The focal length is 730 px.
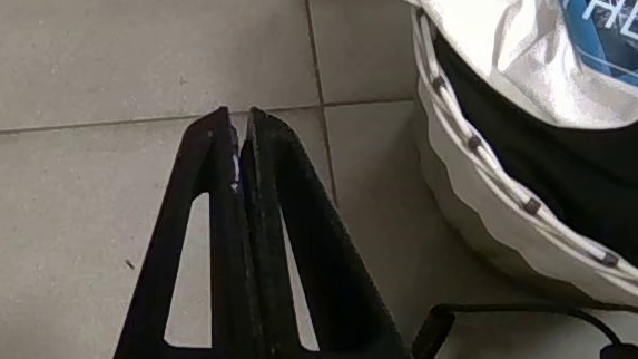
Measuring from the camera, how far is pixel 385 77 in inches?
30.90

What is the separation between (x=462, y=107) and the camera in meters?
0.424

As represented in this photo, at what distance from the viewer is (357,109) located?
770 mm

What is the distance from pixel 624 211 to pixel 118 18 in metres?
0.527

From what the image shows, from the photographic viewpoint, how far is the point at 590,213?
437mm

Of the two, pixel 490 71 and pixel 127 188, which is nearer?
pixel 490 71

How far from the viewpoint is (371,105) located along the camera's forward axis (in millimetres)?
773

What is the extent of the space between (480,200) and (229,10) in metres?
0.431

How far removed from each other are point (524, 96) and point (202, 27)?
44.9cm

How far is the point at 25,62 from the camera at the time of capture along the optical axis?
722 mm

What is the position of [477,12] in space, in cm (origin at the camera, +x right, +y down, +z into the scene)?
(7.8, -8.5, 38.9)

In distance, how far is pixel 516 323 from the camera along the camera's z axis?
72.2 centimetres

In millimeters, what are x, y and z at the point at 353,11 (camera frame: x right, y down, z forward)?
(33, -182, 801)

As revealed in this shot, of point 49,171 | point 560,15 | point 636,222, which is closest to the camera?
point 560,15

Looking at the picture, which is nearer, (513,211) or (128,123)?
(513,211)

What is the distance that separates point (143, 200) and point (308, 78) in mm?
217

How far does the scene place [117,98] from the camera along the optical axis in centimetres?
72.8

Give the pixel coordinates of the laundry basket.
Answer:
(496, 221)
